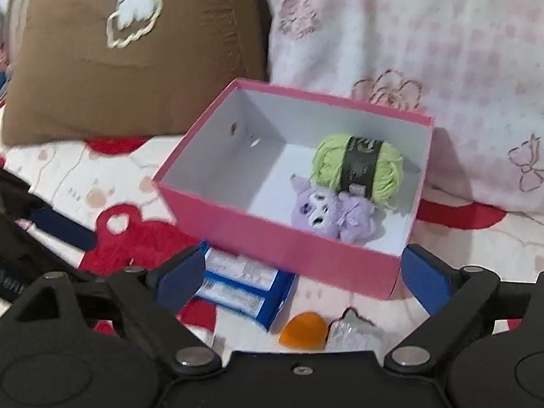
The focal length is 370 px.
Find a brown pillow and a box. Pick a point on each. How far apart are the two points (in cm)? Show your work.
Brown pillow: pixel (133, 50), depth ≈ 53.6 cm
Box: pixel (255, 226), depth ≈ 36.3 cm
Difference across the image ≈ 34.5 cm
Depth difference = 53.6 − 36.3 = 17.3 cm
Straight-line distance = √(difference across the image² + depth difference²) = √(34.5² + 17.3²) = 38.6 cm
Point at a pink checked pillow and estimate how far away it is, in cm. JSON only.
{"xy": [476, 50], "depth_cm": 39.0}
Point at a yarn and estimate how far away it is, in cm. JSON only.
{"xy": [329, 162], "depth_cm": 45.6}
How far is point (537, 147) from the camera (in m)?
0.389
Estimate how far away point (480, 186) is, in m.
0.449
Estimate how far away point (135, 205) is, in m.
0.509
